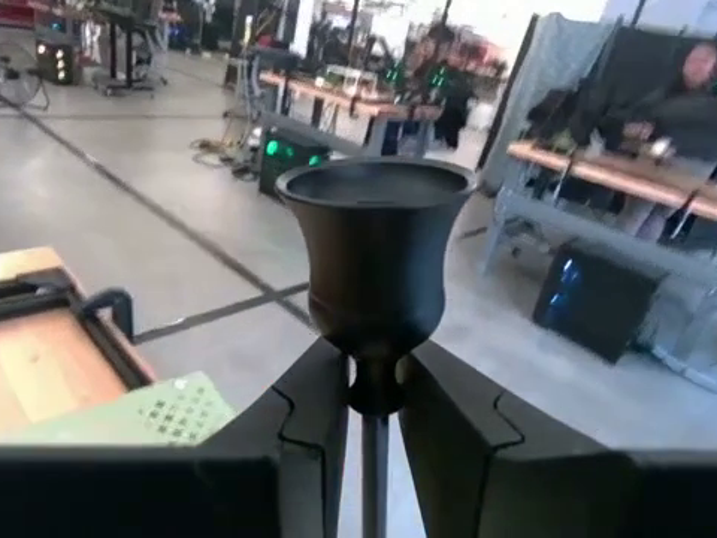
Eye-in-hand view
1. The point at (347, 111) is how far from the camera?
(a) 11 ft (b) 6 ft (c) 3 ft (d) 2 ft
a
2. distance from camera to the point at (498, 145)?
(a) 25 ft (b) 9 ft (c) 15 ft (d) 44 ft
c
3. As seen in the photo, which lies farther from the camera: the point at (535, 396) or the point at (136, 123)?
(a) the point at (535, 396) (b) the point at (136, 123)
b
